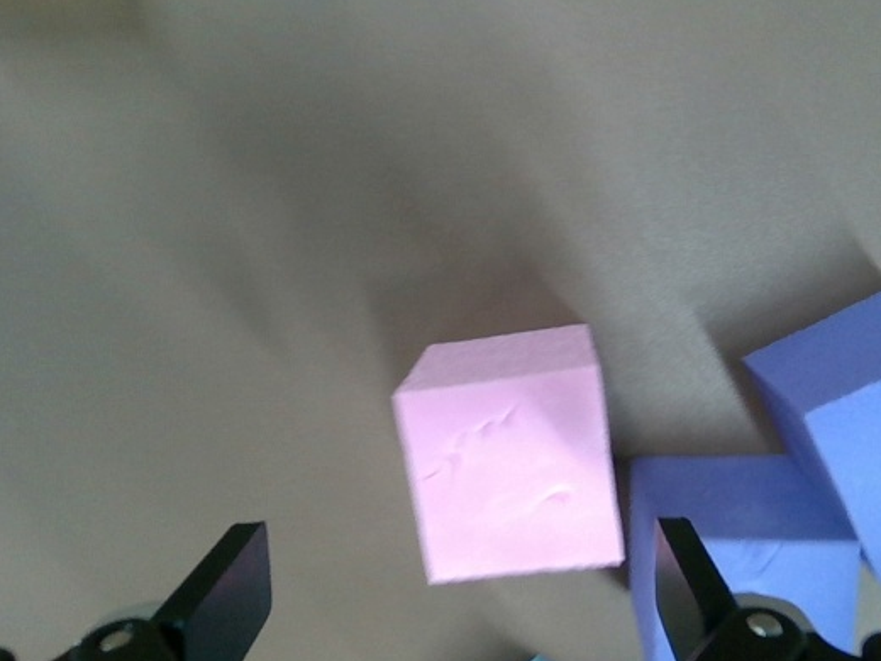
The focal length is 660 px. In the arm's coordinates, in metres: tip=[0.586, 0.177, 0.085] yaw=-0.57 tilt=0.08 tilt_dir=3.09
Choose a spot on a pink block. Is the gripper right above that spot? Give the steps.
Pink block: pixel (498, 416)
Going straight down, the gripper lands at: (475, 480)
Gap right in the image ≈ 0.007 m
Gap up in the image ≈ 0.020 m
Image right, in the arm's axes = (cos(yaw), sin(yaw)) = (cos(-0.57), sin(-0.57)) = (0.842, -0.540)
Image up, in the arm's axes = (-sin(yaw), cos(yaw)) = (0.540, 0.842)
Move = gap right × image right + gap up × image up = 0.007 × (0.842, -0.540) + 0.020 × (0.540, 0.842) = (0.017, 0.013) m
Goal = tip + move = (0.586, 0.177) + (0.017, 0.013) = (0.603, 0.190) m
Distance to move = √(0.017² + 0.013²) = 0.021 m
Lined up (within 0.02 m)? 0.021 ≥ 0.02, so no
